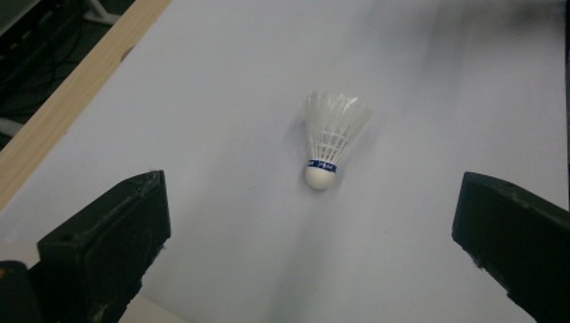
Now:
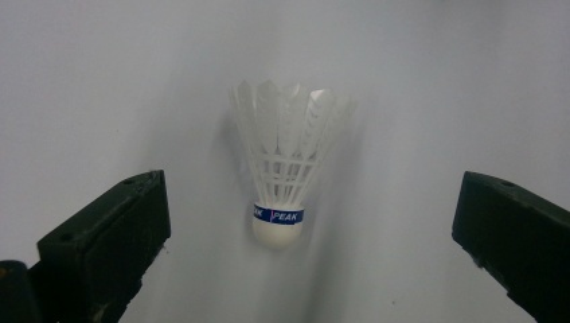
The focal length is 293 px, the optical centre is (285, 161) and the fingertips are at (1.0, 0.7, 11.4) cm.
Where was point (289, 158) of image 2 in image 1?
[332, 131]
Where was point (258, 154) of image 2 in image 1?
[315, 129]
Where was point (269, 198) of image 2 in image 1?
[318, 155]
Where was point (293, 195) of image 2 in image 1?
[332, 155]
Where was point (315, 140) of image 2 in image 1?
[347, 124]
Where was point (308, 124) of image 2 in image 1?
[345, 114]
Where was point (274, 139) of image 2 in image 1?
[326, 120]
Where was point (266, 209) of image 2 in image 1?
[316, 160]
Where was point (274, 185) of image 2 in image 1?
[322, 147]
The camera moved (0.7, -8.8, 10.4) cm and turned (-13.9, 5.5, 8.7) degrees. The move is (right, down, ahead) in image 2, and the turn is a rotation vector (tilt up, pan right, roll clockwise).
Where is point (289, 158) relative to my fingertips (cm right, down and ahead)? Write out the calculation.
In image 1: (332, 131)
Lens distortion: small
With the camera's turn undone = (332, 131) rotated by (13.9, -5.5, -8.7) degrees = (294, 52)
Shift in y = 52 - 158 = -106 px
Pixels from centre = 52 - 161 = -109 px
Depth = (focal length * move down - pixels from centre * move ahead) / shift = (293 * (-8.8) - (-109) * 10.4) / (-106) = (-2578.4 - (-1133.6)) / (-106) = -1444.8 / (-106) = 13.6 cm
Right of the camera = (x - centre x) * depth / focal length = (289 - 285) * 13.6 / 293 = 0.2 cm
Down from the camera = (y - centre y) * depth / focal length = (158 - 161) * 13.6 / 293 = -0.1 cm
Offset = (right, down, depth) - fingertips = (0.2, -0.1, 13.6) - (1.0, 0.7, 11.4) = (-0.8, -0.8, 2.2) cm
Between the fingers? no
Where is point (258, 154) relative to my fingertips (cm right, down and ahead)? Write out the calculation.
In image 1: (315, 129)
Lens distortion: small
With the camera's turn undone = (315, 129) rotated by (13.9, -5.5, -8.7) degrees = (277, 52)
Shift in y = 52 - 154 = -102 px
Pixels from centre = 52 - 161 = -109 px
Depth = (focal length * move down - pixels from centre * move ahead) / shift = (293 * (-8.8) - (-109) * 10.4) / (-102) = (-2578.4 - (-1133.6)) / (-102) = -1444.8 / (-102) = 14.2 cm
Right of the camera = (x - centre x) * depth / focal length = (258 - 285) * 14.2 / 293 = -1.3 cm
Down from the camera = (y - centre y) * depth / focal length = (154 - 161) * 14.2 / 293 = -0.3 cm
Offset = (right, down, depth) - fingertips = (-1.3, -0.3, 14.2) - (1.0, 0.7, 11.4) = (-2.3, -1.0, 2.8) cm
Between the fingers? no
